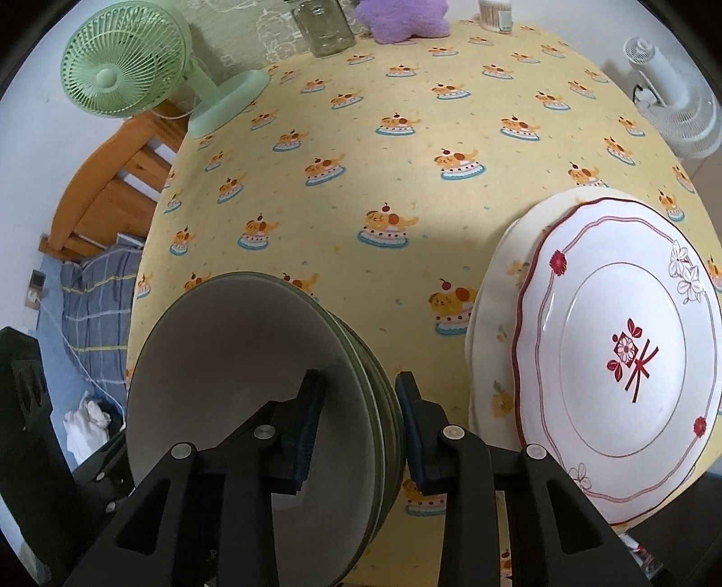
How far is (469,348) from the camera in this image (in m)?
0.12

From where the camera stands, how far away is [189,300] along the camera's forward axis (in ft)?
0.34

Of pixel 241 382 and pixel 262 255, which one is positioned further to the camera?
pixel 262 255

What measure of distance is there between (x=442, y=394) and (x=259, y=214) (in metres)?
0.21

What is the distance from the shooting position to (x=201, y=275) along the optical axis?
9.31 inches

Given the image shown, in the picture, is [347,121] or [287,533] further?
[347,121]

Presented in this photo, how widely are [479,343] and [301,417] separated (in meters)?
0.08

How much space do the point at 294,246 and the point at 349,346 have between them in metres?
0.15

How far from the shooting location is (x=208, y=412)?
0.13 metres

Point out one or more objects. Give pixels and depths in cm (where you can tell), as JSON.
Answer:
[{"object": "white fan", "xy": [667, 99]}, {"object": "glass jar", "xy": [325, 27]}, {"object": "yellow tablecloth", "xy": [406, 190], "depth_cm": 19.4}, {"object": "green desk fan", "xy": [113, 62]}, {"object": "cream plate", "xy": [491, 361], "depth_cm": 11.3}, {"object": "purple plush", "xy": [401, 17]}]

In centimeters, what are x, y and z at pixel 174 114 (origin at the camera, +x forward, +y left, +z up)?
(38.3, 39.4, 41.7)

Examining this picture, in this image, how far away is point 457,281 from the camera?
0.17m

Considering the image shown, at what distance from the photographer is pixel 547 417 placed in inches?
3.73

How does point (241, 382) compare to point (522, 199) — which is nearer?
point (241, 382)

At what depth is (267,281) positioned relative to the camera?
0.09 metres

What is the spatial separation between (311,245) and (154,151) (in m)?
0.65

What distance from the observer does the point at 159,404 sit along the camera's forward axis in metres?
0.11

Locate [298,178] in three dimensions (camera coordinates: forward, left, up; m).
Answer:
(0.229, 0.055, 0.119)
